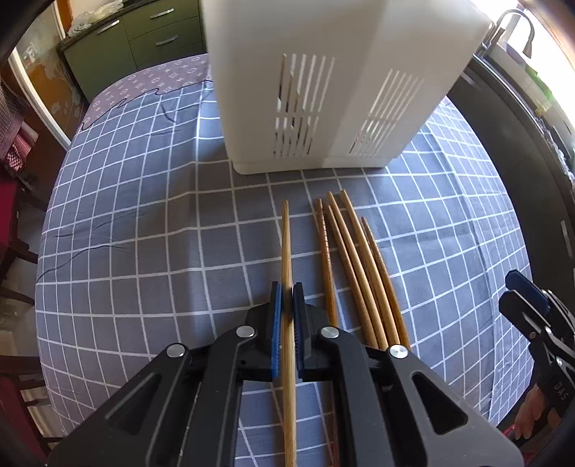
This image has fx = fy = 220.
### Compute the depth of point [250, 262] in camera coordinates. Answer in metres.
0.14 metres

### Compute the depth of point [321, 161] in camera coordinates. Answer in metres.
0.15 metres

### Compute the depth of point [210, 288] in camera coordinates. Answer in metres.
0.13 metres

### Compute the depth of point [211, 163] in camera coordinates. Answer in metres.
0.16 metres

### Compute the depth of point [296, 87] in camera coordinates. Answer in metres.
0.09 metres

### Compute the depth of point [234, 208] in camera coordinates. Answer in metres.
0.15 metres

